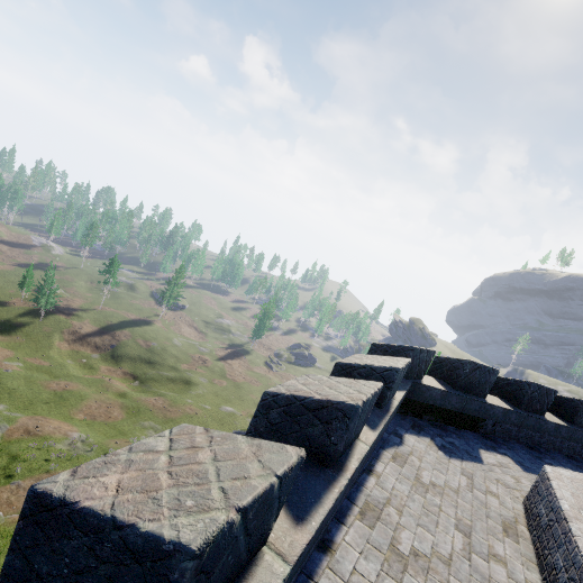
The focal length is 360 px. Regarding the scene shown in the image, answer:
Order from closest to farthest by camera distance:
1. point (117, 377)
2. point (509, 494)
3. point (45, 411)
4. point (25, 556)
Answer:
point (25, 556), point (509, 494), point (45, 411), point (117, 377)

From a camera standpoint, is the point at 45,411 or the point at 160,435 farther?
the point at 45,411

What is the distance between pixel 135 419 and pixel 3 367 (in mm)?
18926

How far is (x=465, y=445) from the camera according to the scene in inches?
380

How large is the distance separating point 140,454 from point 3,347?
223ft

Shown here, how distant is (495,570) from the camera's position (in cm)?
529

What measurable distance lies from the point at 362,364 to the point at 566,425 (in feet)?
34.2

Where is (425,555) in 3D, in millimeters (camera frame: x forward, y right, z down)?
(5065, 1972, 3894)

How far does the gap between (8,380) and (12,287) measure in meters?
34.8

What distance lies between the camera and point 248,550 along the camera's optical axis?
259 centimetres

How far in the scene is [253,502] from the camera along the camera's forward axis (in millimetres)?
2179

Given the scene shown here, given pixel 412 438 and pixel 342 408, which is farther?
pixel 412 438

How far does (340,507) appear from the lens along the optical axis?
211 inches

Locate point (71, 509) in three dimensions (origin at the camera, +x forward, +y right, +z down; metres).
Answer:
(2.09, -1.26, 1.26)

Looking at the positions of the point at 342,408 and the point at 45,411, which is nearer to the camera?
the point at 342,408

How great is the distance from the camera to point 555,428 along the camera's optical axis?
1199 centimetres

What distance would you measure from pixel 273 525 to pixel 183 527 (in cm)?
136

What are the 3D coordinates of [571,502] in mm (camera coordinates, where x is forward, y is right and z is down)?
(6167, 5087, 3857)

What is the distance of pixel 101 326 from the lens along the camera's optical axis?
2870 inches

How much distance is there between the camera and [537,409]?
12.0m

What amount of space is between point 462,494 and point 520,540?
1149 millimetres

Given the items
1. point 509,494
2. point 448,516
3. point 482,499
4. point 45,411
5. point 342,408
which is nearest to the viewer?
point 342,408

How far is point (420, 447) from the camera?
842 centimetres
